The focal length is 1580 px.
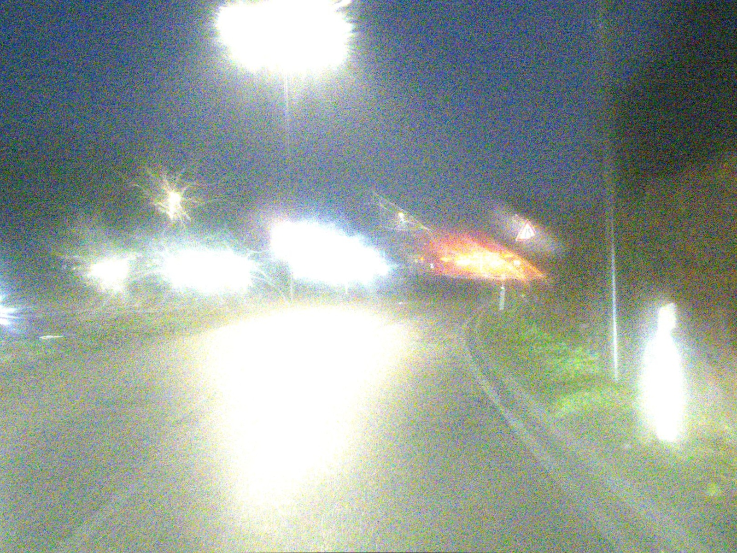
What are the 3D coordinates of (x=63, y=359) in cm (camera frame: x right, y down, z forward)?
(-429, 116, 2221)

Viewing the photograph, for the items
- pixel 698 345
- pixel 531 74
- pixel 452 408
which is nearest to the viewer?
pixel 698 345

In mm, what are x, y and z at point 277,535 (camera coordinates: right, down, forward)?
(-511, 1435, 8807)

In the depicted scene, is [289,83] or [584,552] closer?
[584,552]

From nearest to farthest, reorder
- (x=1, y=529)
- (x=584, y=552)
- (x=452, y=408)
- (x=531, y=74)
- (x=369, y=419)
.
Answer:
1. (x=584, y=552)
2. (x=1, y=529)
3. (x=369, y=419)
4. (x=452, y=408)
5. (x=531, y=74)

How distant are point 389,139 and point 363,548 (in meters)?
45.2

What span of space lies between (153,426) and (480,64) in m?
40.0

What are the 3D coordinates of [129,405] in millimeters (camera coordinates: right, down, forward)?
(-2434, 1309, 16093)

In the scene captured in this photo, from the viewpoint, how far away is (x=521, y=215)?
53045mm

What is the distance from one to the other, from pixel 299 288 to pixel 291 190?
329 cm

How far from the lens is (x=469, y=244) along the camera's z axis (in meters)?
53.2

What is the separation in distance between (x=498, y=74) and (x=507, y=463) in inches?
1638

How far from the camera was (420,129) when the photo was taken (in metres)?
53.1

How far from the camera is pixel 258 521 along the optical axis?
931 cm

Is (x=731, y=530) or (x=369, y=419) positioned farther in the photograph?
(x=369, y=419)

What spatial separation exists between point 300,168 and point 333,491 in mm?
42959

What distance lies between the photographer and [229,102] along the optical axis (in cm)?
5287

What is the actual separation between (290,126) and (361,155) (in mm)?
2586

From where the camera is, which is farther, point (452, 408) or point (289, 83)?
point (289, 83)

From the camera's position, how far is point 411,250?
53.4 metres

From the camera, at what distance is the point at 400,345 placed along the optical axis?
53.3m

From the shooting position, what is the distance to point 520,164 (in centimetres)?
5297

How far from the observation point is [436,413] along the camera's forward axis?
52.0ft
